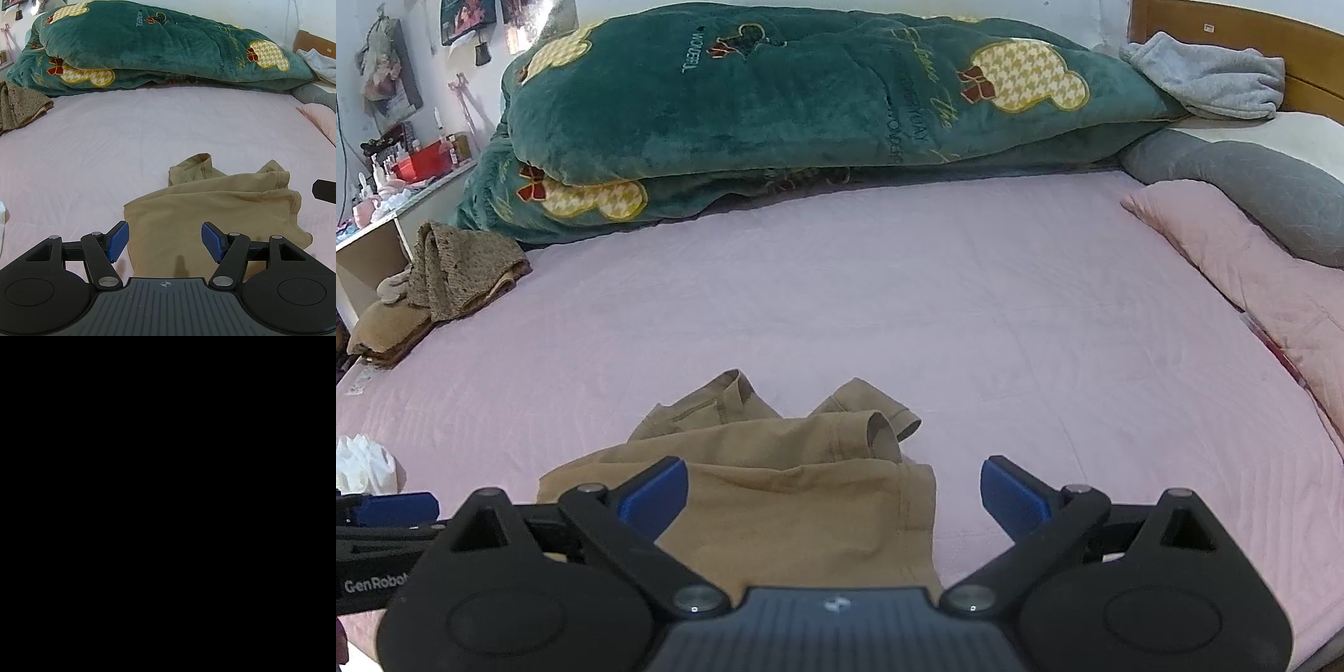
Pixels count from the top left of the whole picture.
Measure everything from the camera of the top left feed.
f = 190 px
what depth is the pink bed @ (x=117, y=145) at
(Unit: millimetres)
452
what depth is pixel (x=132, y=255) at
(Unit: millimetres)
233
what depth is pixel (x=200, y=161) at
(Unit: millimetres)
383
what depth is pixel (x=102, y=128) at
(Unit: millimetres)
509
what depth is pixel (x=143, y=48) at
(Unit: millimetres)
612
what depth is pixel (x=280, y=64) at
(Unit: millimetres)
753
